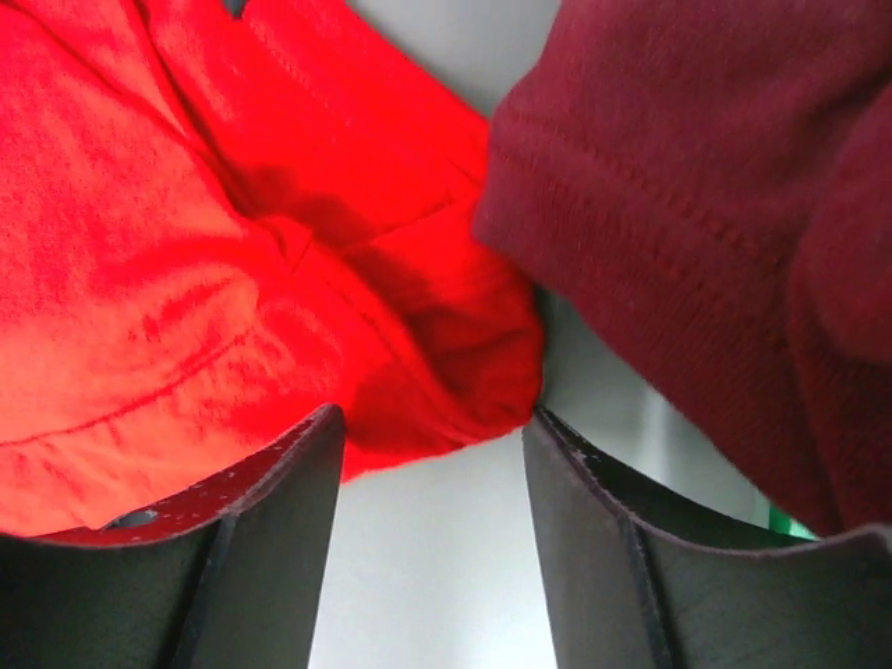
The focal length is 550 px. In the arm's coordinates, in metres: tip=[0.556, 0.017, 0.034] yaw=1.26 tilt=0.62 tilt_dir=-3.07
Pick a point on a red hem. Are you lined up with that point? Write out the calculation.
Red hem: pixel (181, 386)
Going straight down, the gripper lands at: (432, 413)
Offset right in the image ≈ -0.074 m
Offset up in the image ≈ 0.004 m
Image right, in the arm's axes = (cos(yaw), sin(yaw)) = (cos(1.26), sin(1.26)) = (0.306, 0.952)
Image up, in the arm's axes = (-sin(yaw), cos(yaw)) = (-0.952, 0.306)
Move = offset right × image right + offset up × image up = -0.074 × (0.306, 0.952) + 0.004 × (-0.952, 0.306) = (-0.026, -0.069) m
Target = tip + move = (0.556, 0.017) + (-0.026, -0.069) = (0.530, -0.052) m
Distance to move = √((-0.026)² + (-0.069)²) = 0.074 m
Lined up (within 0.02 m)? 0.074 ≥ 0.02, so no
